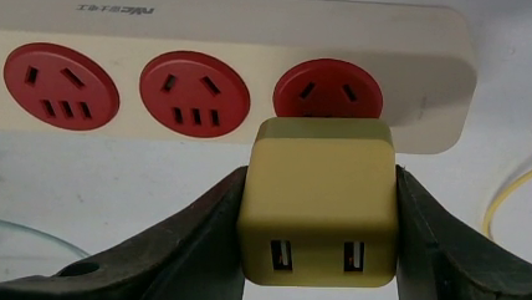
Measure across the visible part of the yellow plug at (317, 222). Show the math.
Real size ≈ 4.7 cm
Endpoints: (317, 118), (317, 285)
Apparent size = 285 - 118 = 167 px
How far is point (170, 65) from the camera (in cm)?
15.3
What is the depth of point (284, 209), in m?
0.122
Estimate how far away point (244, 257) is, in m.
0.124
